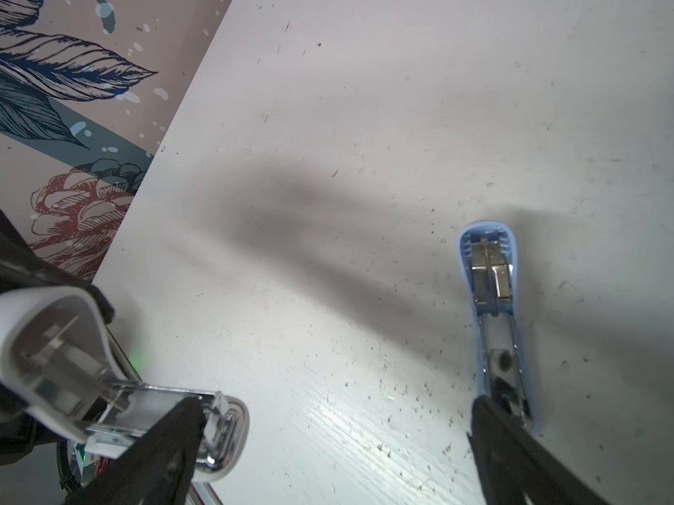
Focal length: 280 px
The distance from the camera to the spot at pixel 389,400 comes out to 19.2 centimeters.
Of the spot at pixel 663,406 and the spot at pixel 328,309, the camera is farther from the spot at pixel 328,309.
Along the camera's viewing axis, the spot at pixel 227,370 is 27.5 centimeters out.
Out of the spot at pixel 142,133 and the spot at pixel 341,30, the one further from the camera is the spot at pixel 142,133.
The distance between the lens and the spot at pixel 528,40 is 21.5 centimeters.
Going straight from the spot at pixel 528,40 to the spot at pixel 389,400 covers 27.1 centimeters.
